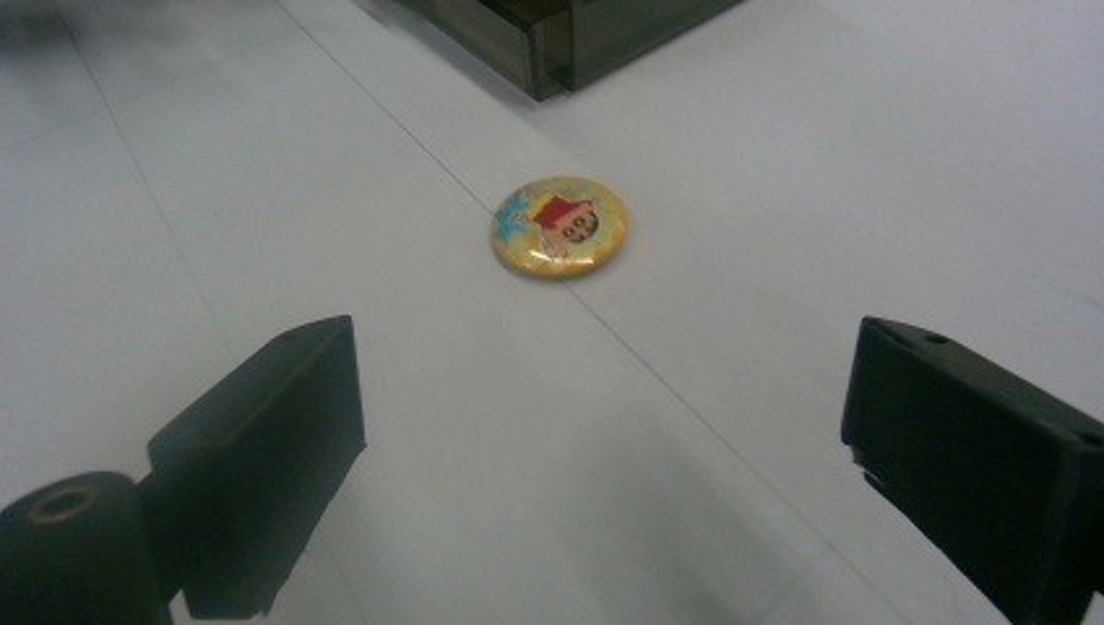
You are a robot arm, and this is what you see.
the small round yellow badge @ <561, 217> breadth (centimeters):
4.3
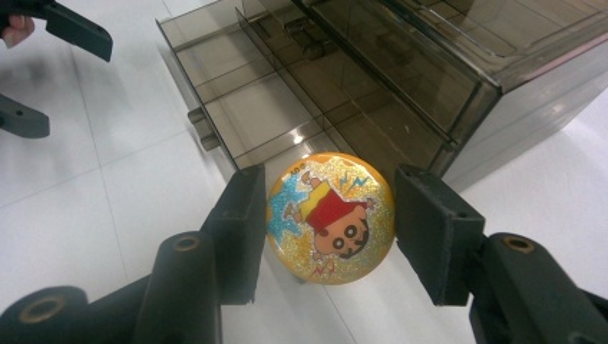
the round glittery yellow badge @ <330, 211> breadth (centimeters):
3.5
